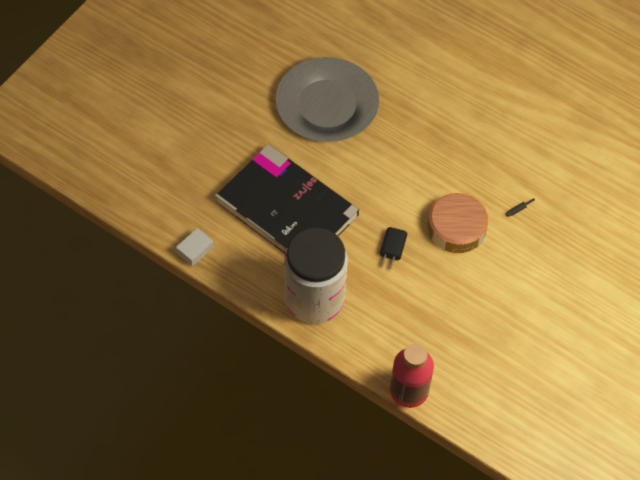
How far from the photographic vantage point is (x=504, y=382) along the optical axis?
2.026 m

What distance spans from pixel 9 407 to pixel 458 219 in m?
1.134

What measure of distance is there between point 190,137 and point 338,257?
0.377 metres

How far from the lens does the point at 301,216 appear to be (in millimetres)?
2129

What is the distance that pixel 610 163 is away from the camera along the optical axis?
7.245 feet

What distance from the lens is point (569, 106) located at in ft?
7.411

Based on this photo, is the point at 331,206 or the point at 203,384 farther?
the point at 203,384

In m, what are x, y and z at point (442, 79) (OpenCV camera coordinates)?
(0.189, -0.247, 2.279)

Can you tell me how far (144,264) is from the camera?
9.861 ft

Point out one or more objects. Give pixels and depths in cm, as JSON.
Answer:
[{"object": "block", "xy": [194, 247], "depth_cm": 210.1}, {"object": "jar", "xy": [315, 275], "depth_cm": 195.0}]

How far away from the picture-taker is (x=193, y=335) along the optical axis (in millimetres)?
2928

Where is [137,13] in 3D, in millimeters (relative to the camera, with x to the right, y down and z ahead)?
(-287, -357, 2332)

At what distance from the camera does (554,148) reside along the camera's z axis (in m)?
2.220

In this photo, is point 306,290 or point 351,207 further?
point 351,207

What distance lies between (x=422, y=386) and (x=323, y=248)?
224 millimetres

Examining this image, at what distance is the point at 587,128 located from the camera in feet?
7.346

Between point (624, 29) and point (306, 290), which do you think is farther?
point (624, 29)

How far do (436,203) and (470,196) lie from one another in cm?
5.2
